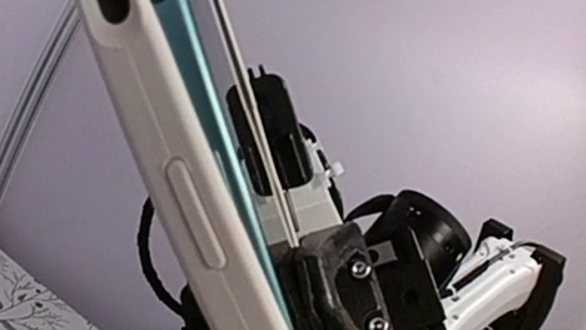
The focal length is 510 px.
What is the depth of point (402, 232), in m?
0.20
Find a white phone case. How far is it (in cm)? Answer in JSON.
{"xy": [172, 153], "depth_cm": 8.6}
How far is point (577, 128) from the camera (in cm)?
67.2
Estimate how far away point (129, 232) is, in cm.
80.0
